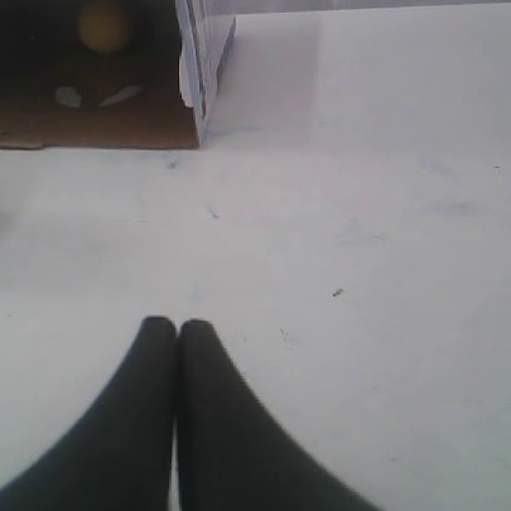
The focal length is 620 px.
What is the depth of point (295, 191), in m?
0.424
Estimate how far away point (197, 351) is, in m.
0.102
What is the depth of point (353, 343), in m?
0.314
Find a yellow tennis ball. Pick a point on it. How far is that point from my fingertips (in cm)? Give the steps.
Where the fingertips would meet: at (174, 365), depth ≈ 12.0 cm
Yellow tennis ball: at (105, 19), depth ≈ 62.1 cm
Forward = object depth − fingertip depth = 62.1 − 12.0 = 50.1 cm
Right of the fingertips ≈ -7.1 cm
Down from the fingertips ≈ -21.2 cm
Distance = √(forward² + right² + down²) = √(50.1² + (-7.1)² + (-21.2)²) = 54.9 cm
